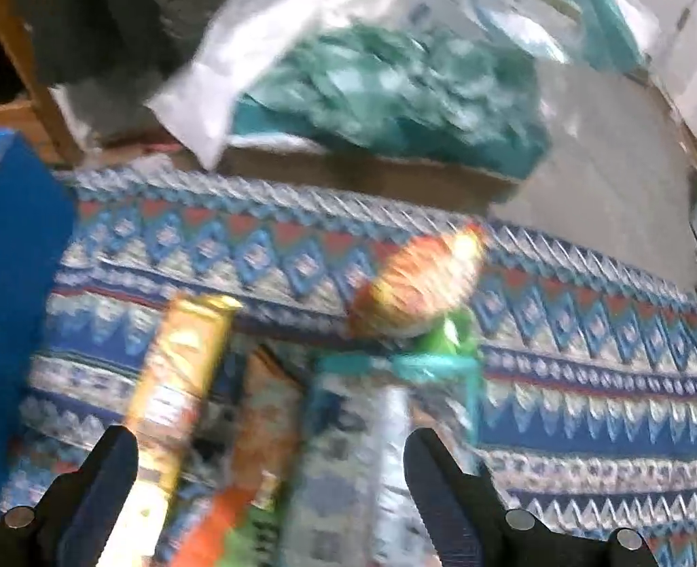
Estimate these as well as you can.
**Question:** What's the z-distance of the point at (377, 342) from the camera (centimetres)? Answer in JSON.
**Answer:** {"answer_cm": 26.7}

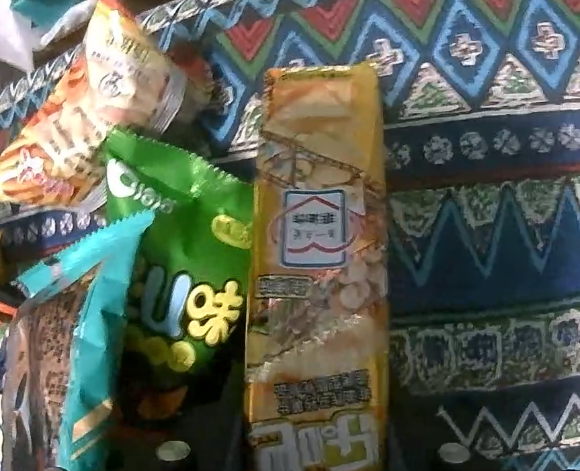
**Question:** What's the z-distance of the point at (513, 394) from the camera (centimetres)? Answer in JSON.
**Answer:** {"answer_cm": 13.1}

